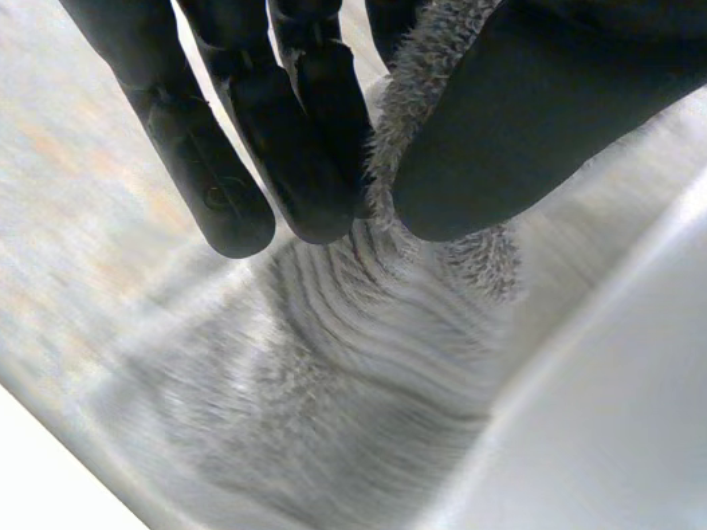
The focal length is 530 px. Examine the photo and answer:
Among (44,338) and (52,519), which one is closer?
(52,519)

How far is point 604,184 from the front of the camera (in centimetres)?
60.2

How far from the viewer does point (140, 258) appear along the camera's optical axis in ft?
2.10

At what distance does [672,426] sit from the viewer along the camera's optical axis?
0.56 metres

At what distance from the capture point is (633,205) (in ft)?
1.96

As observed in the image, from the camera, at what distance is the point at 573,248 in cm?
59.7

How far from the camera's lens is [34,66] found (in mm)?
676

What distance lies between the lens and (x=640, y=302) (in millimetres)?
585

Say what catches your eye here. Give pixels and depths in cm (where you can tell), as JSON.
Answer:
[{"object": "towel", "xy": [353, 380]}, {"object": "white table", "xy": [660, 417], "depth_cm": 56.9}]

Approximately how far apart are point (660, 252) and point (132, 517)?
0.67m

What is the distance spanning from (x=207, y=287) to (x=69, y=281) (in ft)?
0.56

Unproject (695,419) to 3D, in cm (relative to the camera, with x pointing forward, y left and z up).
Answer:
(54.1, -36.3, -16.4)

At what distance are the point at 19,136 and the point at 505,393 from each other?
667 mm

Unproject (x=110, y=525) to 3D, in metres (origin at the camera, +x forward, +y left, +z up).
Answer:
(0.566, 0.252, -0.271)

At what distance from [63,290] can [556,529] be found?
2.054 feet

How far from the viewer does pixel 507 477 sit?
57.8 centimetres

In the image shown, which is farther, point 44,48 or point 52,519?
point 44,48
